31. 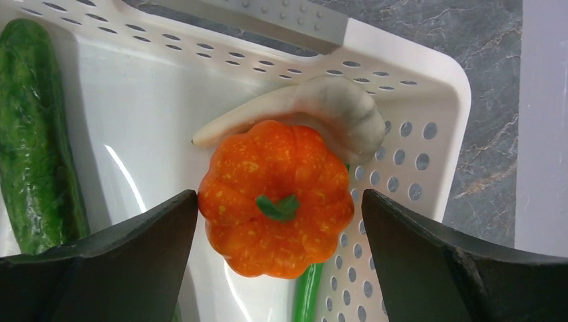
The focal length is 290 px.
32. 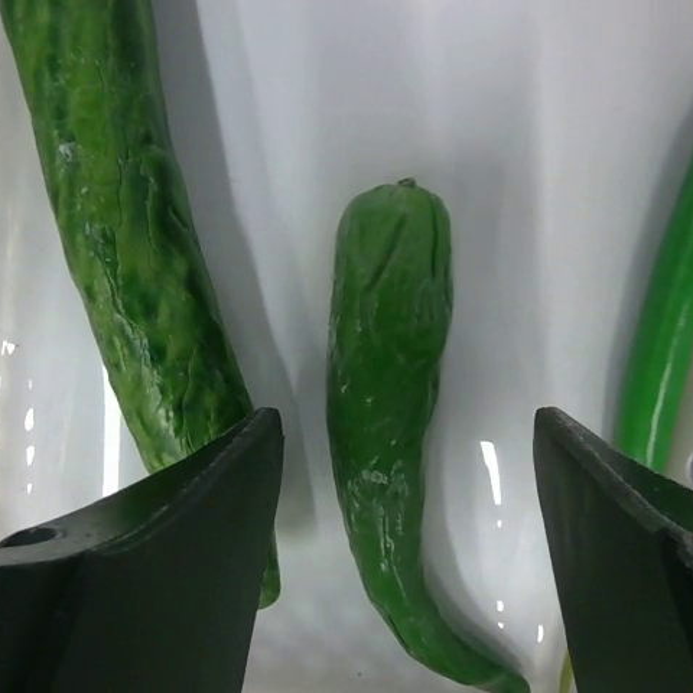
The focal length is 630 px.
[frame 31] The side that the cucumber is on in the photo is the left.
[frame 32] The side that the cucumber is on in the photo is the left.
